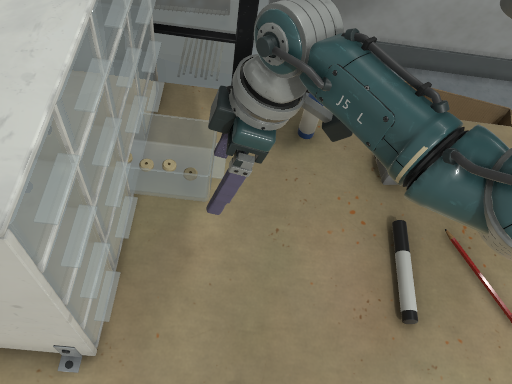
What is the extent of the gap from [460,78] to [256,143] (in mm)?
1717

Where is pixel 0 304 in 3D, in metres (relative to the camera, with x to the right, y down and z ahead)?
(-0.202, 0.089, 0.370)

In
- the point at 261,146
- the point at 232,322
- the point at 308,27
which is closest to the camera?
the point at 308,27

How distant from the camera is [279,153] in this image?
68.6cm

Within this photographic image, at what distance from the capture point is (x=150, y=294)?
554 mm

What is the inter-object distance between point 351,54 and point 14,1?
0.26 metres

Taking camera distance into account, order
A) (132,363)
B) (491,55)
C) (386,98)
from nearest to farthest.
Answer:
1. (386,98)
2. (132,363)
3. (491,55)

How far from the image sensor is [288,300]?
57.0 cm

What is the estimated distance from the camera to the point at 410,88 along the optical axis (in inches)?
13.38

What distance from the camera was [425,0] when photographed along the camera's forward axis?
1.64 m

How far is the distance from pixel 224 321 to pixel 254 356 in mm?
52

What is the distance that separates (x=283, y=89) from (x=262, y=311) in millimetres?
279

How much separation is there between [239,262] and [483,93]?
64.78 inches

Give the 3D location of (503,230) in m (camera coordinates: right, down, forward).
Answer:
(0.156, 0.024, 0.295)

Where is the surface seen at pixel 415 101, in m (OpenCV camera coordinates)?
(0.113, -0.064, 0.331)

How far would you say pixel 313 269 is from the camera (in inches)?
23.42

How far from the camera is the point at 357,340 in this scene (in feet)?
1.82

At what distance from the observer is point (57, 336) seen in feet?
1.46

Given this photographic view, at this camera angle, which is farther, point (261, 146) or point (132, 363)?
point (132, 363)

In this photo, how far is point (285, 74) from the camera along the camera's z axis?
38.1 centimetres

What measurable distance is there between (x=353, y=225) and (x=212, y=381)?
0.27 meters

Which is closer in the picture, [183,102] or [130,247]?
[130,247]

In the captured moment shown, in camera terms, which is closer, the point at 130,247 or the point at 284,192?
the point at 130,247
